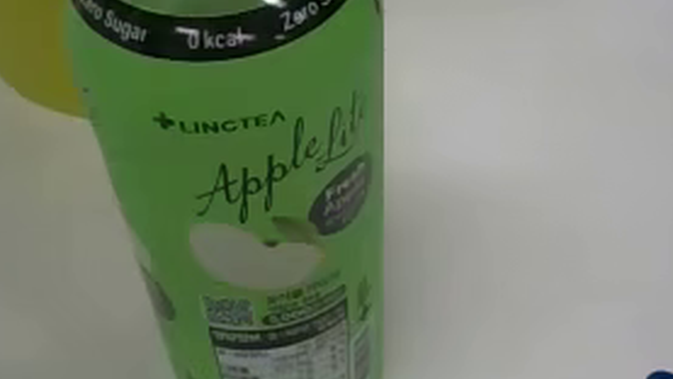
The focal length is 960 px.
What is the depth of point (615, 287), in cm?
31.4
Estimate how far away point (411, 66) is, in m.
0.390
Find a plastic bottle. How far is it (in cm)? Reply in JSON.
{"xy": [227, 54], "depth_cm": 16.3}
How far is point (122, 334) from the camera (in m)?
0.315
